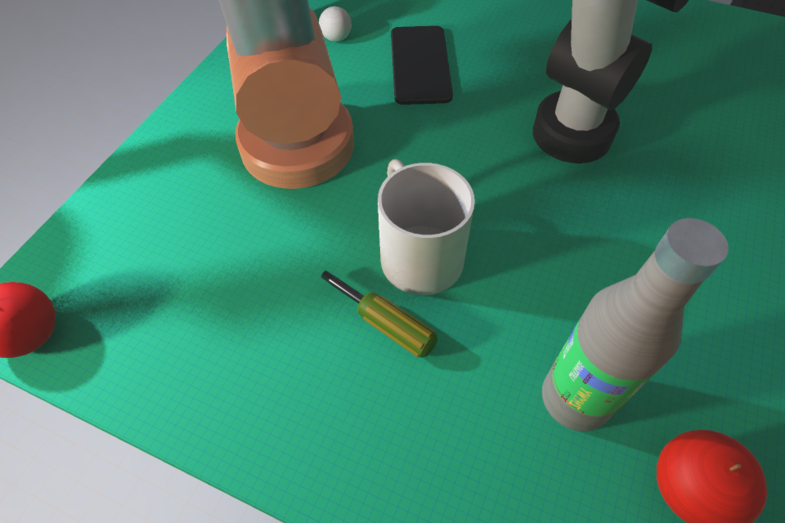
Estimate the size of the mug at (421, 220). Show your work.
True size ≈ 12.2 cm
Endpoints: (409, 292), (432, 163)
Size in the image = sqrt((432 - 409)^2 + (292 - 163)^2) = 131 px
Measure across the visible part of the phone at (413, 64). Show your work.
True size ≈ 7.1 cm
Endpoints: (392, 66), (448, 63)
Size in the image = sqrt((448 - 392)^2 + (66 - 63)^2) = 56 px
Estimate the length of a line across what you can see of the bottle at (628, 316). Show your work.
True size ≈ 5.7 cm
Endpoints: (602, 290), (670, 357)
Size in the image = sqrt((670 - 602)^2 + (357 - 290)^2) = 95 px
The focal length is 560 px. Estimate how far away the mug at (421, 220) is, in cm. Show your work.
Distance from the camera = focal length * true size / size in the image = 560 * 12.2 / 131 = 52.2 cm
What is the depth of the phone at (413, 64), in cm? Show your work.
Distance from the camera = focal length * true size / size in the image = 560 * 7.1 / 56 = 71.0 cm
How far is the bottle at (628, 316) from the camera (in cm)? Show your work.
Distance from the camera = focal length * true size / size in the image = 560 * 5.7 / 95 = 33.6 cm
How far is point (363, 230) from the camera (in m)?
0.58
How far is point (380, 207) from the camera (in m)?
0.47
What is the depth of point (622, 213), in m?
0.59
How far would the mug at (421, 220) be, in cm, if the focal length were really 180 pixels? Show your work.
Distance from the camera = focal length * true size / size in the image = 180 * 12.2 / 131 = 16.8 cm
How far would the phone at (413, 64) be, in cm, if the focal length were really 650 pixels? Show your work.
Distance from the camera = focal length * true size / size in the image = 650 * 7.1 / 56 = 82.4 cm
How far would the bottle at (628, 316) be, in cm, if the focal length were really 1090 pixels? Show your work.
Distance from the camera = focal length * true size / size in the image = 1090 * 5.7 / 95 = 65.4 cm
